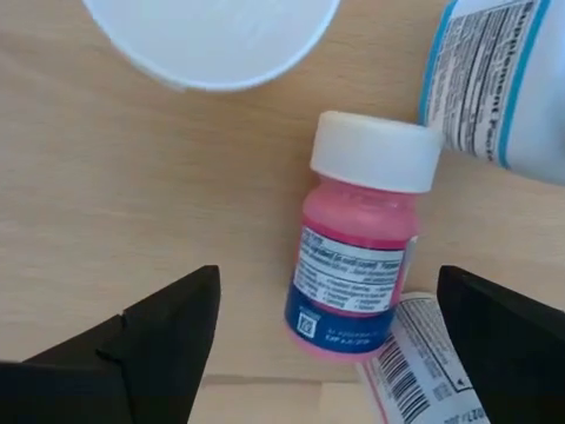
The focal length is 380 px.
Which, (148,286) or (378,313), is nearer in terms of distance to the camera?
(378,313)

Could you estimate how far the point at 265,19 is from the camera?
0.067 metres

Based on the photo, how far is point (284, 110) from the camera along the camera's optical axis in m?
0.134

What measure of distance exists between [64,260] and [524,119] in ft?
0.514

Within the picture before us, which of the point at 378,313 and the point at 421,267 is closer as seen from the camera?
the point at 378,313

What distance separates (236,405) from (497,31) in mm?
228

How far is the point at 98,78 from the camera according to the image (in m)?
0.127

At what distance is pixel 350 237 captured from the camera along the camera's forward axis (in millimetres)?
113

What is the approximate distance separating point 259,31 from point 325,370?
0.671 ft

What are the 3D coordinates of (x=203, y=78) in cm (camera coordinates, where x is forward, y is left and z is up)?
(6.9, 1.4, 2.4)

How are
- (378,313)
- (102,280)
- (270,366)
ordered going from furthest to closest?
1. (270,366)
2. (102,280)
3. (378,313)

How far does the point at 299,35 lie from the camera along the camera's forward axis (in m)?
0.068

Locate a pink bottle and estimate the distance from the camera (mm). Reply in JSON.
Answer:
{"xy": [358, 262], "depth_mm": 114}

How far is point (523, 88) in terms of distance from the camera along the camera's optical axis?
85 mm

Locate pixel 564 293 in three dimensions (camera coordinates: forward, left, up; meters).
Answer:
(0.167, -0.128, -0.037)

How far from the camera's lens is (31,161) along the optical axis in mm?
135

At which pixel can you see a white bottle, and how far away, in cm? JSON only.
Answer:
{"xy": [546, 81], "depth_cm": 8.0}

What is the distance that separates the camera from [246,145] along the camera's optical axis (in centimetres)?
13.7

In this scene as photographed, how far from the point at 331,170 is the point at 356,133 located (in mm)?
13
